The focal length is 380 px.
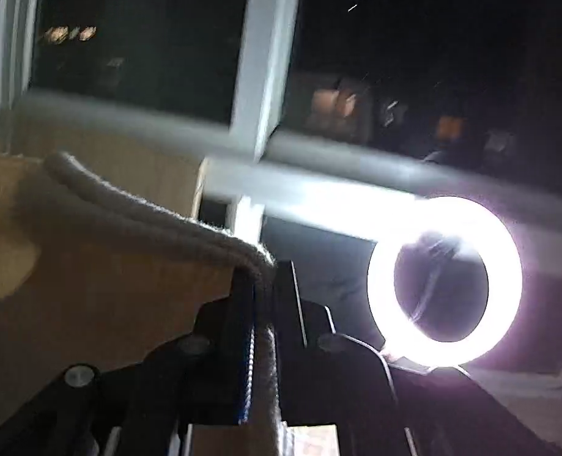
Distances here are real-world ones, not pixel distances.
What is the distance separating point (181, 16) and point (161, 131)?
0.22 meters

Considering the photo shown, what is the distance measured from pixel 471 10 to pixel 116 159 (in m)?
0.68

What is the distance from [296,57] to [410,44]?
7.89 inches

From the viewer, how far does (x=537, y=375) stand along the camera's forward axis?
744mm

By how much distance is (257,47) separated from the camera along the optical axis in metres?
0.54

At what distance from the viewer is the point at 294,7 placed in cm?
54.3

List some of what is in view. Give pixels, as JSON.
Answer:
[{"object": "garment", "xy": [67, 253]}, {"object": "lit ring light", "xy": [446, 281]}]

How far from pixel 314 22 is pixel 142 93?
357mm

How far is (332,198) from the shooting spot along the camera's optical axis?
608 mm

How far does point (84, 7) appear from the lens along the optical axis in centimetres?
60.3

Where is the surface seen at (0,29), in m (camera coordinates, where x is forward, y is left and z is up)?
(0.597, 0.655, 0.432)

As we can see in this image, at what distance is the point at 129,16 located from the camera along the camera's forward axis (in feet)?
1.97

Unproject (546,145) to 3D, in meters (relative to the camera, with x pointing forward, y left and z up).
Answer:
(0.579, -0.515, 0.136)

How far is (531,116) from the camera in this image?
563mm

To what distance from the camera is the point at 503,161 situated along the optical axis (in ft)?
2.00
